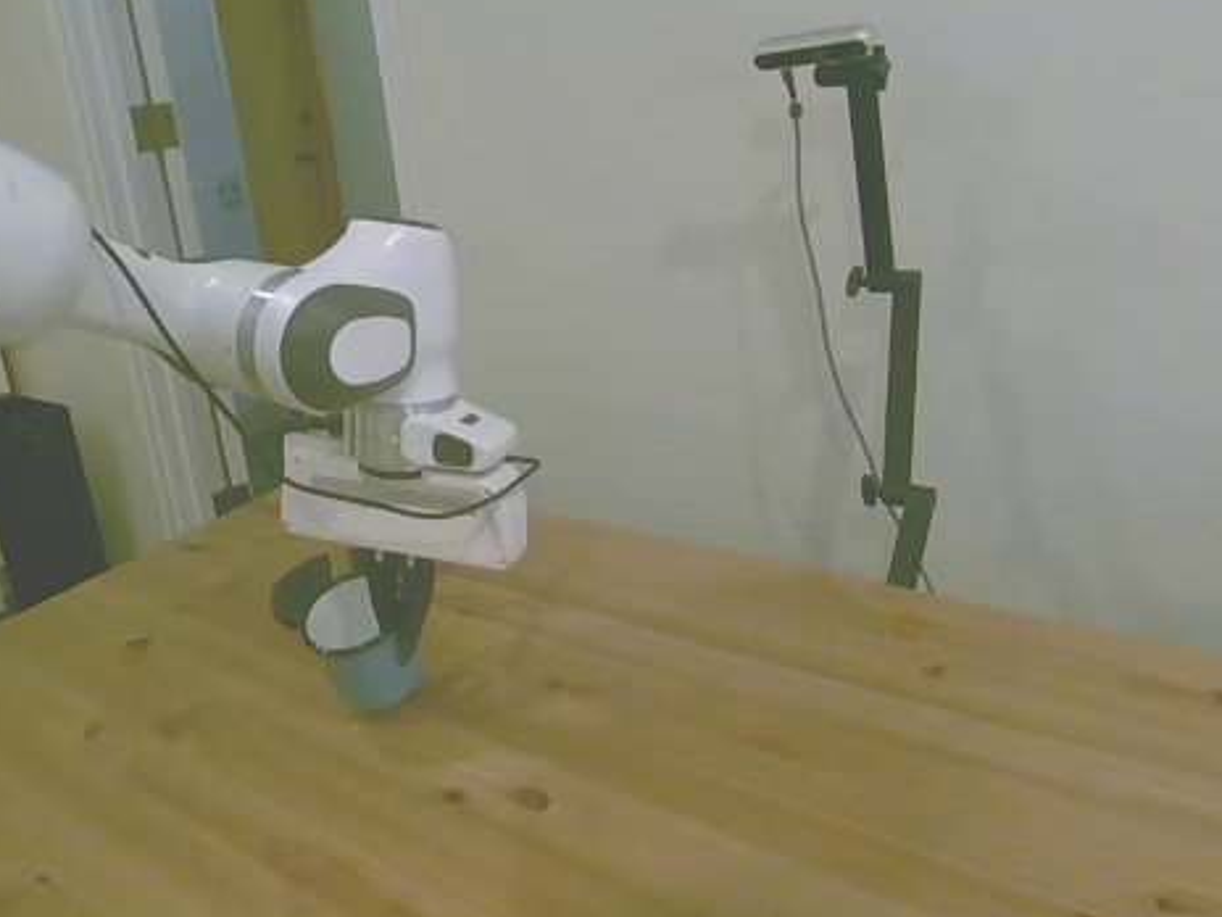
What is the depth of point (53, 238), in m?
0.521
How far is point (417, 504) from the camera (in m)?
0.784
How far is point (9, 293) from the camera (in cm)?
50.9
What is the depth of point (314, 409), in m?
0.684
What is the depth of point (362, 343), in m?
0.683
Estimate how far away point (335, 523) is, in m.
0.813
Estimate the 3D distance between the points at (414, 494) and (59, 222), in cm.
35.2
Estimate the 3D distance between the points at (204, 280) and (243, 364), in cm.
8.3
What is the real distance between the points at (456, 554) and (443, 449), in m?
0.087
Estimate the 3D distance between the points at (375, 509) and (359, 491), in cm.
1.9
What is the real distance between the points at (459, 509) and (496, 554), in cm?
4.3
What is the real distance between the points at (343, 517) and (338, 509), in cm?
0.7
